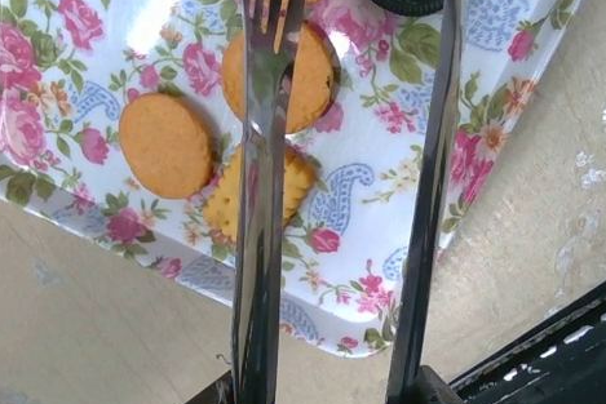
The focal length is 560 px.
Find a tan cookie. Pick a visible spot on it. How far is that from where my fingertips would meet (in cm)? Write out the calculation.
Where the fingertips would meet: pixel (336, 376), depth ≈ 14.8 cm
Tan cookie: pixel (162, 132), depth ≈ 22.3 cm
Ahead = object depth - fingertip depth = 22.3 - 14.8 = 7.5 cm
Right of the fingertips ≈ -7.4 cm
Down from the fingertips ≈ -8.5 cm
Total distance = sqrt(ahead^2 + right^2 + down^2) = sqrt(7.5^2 + (-7.4)^2 + (-8.5)^2) = 13.5 cm
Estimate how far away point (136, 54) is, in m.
0.22
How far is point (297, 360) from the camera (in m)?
0.28
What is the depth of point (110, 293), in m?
0.28
